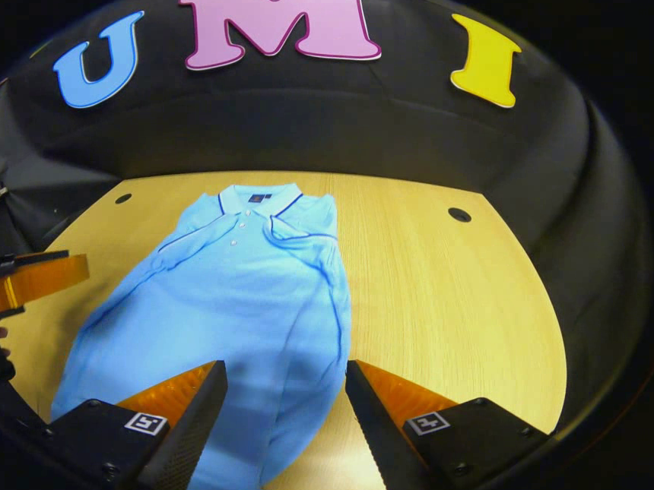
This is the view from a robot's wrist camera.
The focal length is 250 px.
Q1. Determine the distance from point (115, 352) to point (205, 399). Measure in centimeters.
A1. The distance is about 22.0cm.

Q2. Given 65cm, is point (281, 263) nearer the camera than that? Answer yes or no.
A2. yes

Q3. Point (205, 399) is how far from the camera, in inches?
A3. 3.2in or so.

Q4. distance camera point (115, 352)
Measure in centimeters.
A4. Roughly 17.7cm.

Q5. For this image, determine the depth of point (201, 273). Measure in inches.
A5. I'd estimate 11.5in.

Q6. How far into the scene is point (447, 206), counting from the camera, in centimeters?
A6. 46.0cm or so.

